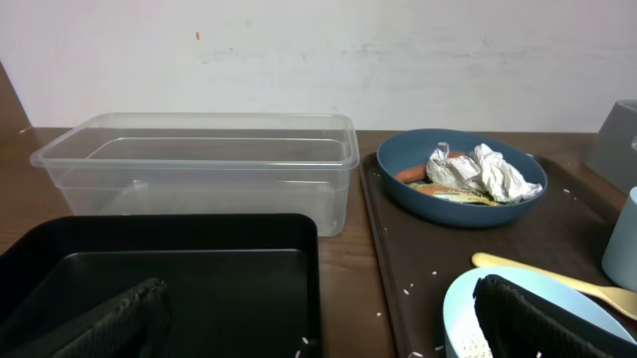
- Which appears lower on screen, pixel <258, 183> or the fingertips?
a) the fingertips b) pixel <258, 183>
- a) the fingertips
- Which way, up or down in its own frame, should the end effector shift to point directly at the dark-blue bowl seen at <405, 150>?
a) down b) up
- a) down
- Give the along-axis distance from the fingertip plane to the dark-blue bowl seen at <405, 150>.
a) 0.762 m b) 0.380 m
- b) 0.380 m
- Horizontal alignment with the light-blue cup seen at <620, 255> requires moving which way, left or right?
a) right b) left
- a) right
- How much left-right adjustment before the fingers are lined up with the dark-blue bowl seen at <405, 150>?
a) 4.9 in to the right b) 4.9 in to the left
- a) 4.9 in to the right
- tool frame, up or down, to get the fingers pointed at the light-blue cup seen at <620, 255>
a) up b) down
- b) down
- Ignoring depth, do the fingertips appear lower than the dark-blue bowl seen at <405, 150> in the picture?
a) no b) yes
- b) yes
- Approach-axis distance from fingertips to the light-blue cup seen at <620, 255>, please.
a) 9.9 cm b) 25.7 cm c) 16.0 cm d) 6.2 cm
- c) 16.0 cm
